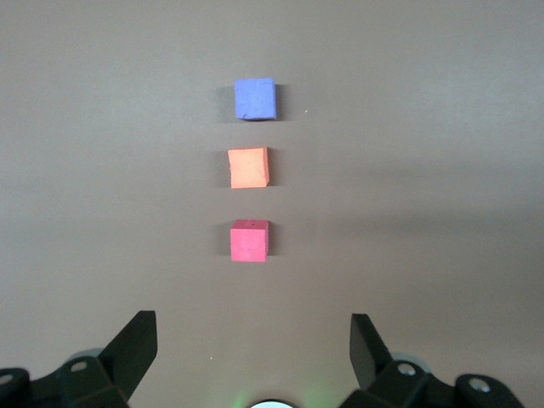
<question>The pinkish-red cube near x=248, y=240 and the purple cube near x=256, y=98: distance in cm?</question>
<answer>23.4 cm.</answer>
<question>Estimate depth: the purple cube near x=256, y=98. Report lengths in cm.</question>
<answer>51.5 cm.</answer>
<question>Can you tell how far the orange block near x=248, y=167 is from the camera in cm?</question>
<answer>53.6 cm.</answer>
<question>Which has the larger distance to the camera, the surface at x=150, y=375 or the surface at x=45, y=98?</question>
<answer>The surface at x=150, y=375.</answer>
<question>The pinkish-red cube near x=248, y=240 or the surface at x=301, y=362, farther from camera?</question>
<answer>The surface at x=301, y=362.</answer>
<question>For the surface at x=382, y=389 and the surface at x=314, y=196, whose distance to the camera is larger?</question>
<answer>The surface at x=314, y=196.</answer>
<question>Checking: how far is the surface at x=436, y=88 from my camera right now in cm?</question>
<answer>54.7 cm.</answer>
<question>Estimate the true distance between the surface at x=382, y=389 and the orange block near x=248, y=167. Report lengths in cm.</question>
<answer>46.0 cm.</answer>
